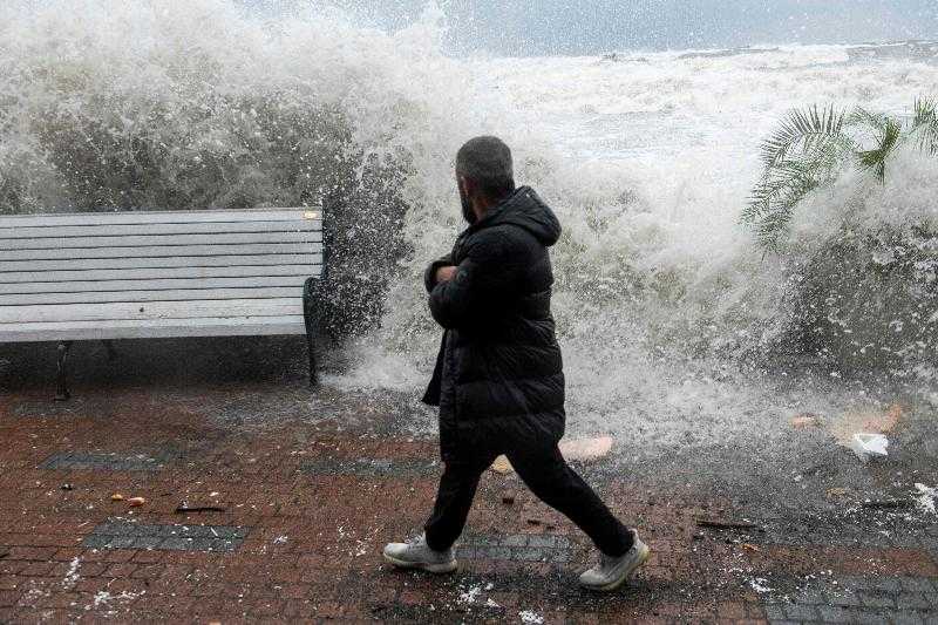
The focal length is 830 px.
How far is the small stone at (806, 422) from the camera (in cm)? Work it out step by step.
Opposite edges: (789, 422), (819, 420)
Actual size ≈ 18.4 cm
Apparent size = √((819 − 789)² + (422 − 420)²) = 30 px
Depth = focal length × actual size ÷ apparent size = 830 × 18.4 ÷ 30 = 509.1 cm
